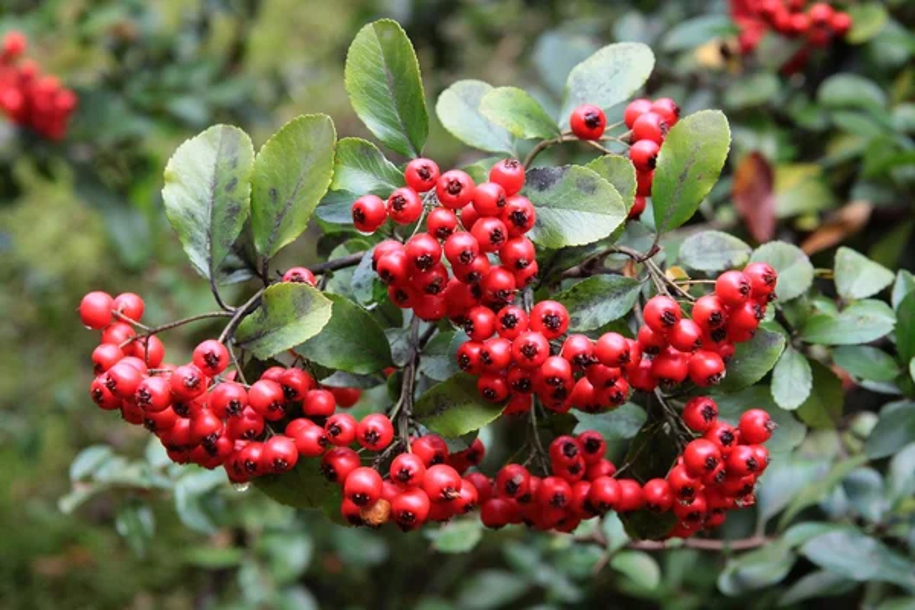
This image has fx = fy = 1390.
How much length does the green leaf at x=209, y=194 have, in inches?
1.4
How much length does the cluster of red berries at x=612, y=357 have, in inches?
2.7
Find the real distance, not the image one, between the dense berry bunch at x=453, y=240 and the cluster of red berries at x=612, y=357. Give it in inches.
1.7
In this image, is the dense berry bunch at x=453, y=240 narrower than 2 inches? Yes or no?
Yes
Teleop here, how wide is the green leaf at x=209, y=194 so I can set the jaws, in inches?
0.8
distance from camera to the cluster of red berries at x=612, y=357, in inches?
11.8
